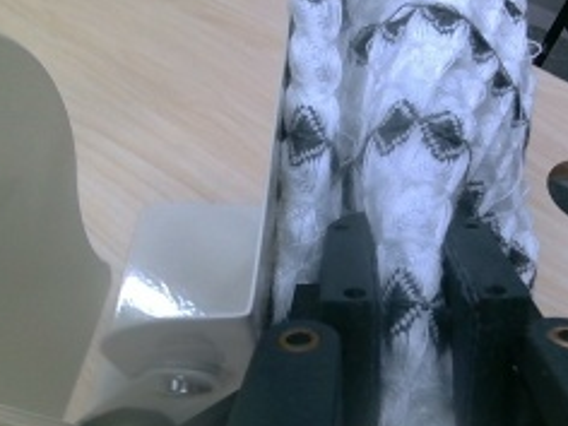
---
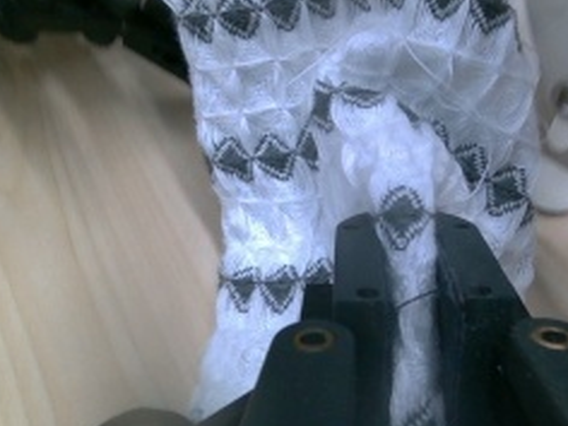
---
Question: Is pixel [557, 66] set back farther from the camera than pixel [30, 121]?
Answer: no

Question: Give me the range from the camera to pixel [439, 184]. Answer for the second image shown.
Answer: 0.096 m

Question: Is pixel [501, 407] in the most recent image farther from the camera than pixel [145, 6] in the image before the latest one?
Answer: no

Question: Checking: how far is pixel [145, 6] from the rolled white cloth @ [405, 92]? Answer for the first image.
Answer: 0.353 m

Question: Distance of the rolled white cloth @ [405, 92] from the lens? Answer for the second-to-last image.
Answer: 0.095 m

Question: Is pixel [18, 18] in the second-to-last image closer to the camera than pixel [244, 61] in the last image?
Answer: no

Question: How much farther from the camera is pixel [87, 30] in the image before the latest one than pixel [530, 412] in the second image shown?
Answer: 0.325 m

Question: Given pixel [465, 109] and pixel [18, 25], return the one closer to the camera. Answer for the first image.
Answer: pixel [465, 109]

